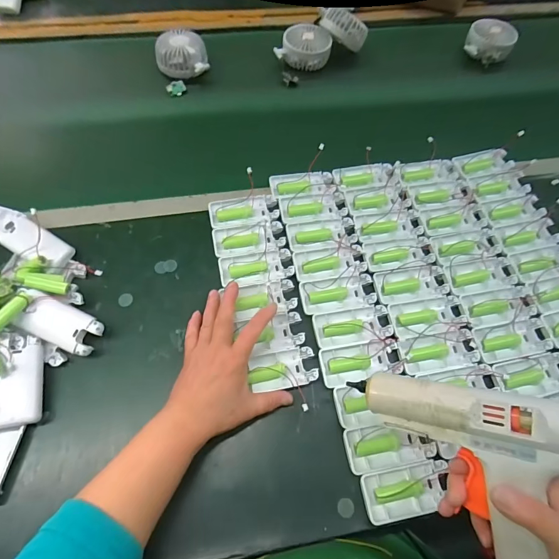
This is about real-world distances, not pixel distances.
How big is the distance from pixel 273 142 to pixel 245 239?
20.2 centimetres

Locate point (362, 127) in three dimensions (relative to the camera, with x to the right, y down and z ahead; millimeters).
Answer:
(135, -248, 612)

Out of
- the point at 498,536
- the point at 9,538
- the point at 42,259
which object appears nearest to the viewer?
the point at 498,536

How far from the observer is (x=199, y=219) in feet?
1.735

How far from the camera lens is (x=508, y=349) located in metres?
0.470

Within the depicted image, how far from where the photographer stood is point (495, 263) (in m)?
0.527

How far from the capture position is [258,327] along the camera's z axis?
0.415 m

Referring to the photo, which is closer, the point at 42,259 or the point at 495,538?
the point at 495,538

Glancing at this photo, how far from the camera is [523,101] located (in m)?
0.709

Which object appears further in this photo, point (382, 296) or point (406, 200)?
point (406, 200)

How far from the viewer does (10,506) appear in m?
0.374

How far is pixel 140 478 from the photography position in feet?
1.076

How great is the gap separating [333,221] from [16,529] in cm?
49.4

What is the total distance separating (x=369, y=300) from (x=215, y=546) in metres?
0.318

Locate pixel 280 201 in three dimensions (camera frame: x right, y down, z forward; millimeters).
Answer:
(2, -112, 540)

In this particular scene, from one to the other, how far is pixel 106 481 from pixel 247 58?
0.700 metres

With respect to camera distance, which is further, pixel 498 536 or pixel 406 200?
pixel 406 200

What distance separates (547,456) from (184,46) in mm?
747

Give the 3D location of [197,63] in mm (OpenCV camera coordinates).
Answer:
(-145, -381, 663)

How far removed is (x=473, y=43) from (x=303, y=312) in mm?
682

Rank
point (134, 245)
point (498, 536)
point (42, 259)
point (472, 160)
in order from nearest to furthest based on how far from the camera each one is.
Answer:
point (498, 536) → point (42, 259) → point (134, 245) → point (472, 160)

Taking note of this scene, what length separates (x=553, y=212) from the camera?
56.1cm

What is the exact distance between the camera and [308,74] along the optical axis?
2.383 feet
